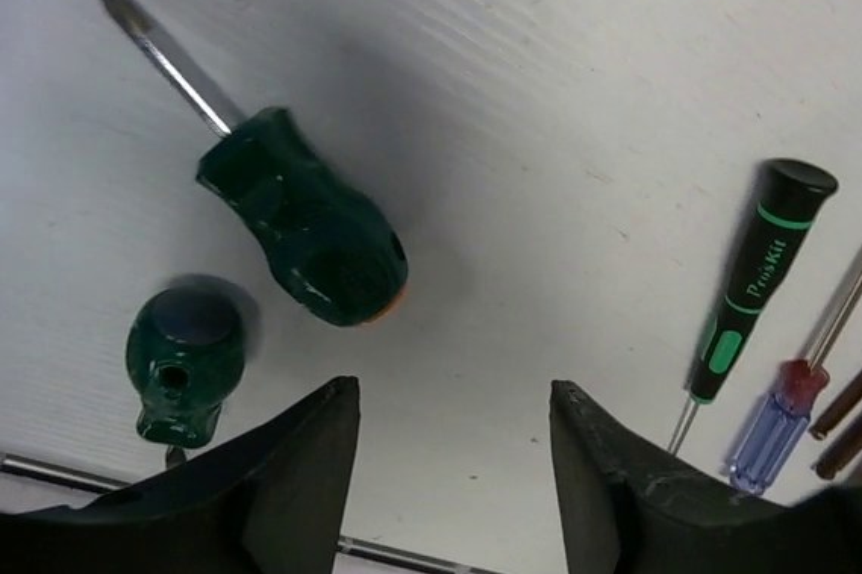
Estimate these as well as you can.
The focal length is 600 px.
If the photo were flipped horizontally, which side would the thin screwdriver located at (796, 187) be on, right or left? left
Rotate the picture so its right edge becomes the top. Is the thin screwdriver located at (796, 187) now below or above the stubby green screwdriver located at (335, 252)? above
